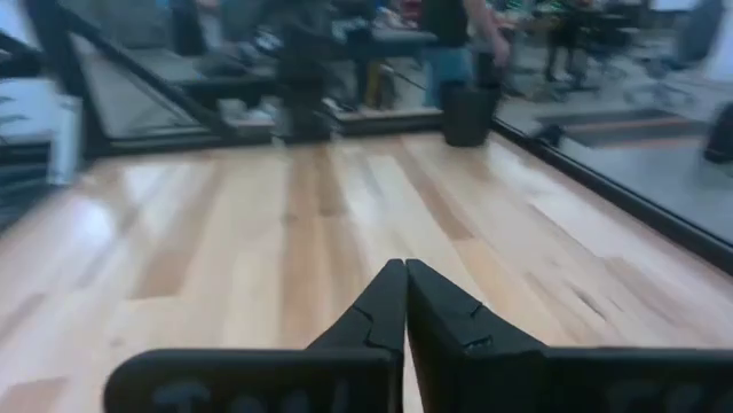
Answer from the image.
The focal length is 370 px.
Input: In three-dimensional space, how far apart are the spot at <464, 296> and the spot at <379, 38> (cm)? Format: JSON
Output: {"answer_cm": 112.0}
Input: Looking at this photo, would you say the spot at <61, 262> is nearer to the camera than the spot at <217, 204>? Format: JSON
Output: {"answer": true}
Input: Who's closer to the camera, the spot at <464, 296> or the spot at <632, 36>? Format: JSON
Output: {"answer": "spot at <464, 296>"}
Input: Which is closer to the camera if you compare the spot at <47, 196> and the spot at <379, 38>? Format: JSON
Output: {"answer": "spot at <47, 196>"}
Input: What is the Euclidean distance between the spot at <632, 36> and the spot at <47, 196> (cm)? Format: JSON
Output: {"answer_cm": 538.7}
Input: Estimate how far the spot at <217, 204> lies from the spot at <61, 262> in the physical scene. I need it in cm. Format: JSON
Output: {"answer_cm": 16.8}
